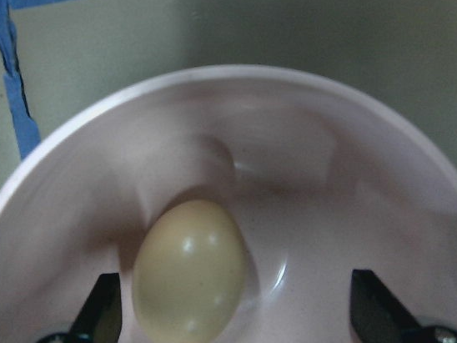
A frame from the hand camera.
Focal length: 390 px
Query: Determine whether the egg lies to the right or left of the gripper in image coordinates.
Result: left
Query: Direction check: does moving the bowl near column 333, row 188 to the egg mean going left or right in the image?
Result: left
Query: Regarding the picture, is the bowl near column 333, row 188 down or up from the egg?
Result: up
